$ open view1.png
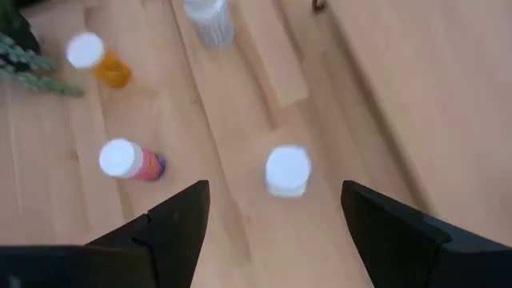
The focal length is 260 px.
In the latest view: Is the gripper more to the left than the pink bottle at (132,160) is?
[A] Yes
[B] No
[B] No

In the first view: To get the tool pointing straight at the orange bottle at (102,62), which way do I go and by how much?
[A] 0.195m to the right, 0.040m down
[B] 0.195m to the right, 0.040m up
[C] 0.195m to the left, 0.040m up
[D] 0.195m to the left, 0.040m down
[C] 0.195m to the left, 0.040m up

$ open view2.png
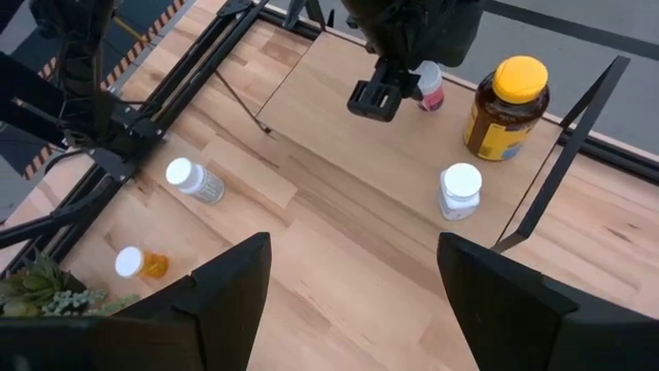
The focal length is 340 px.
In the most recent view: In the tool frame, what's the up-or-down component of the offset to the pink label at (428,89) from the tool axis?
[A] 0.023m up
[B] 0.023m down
[A] 0.023m up

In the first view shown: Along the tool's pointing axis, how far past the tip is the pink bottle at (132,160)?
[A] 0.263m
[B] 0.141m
[B] 0.141m

